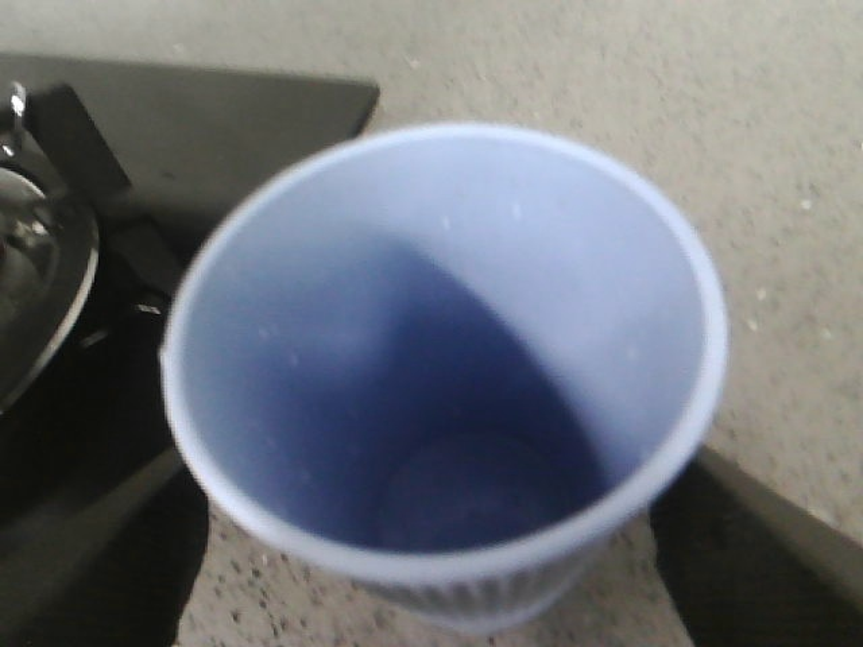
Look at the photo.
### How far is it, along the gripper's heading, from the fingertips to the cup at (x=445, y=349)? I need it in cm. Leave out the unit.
5.2

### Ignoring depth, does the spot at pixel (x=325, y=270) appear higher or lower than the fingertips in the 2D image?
higher

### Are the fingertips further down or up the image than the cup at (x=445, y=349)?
down

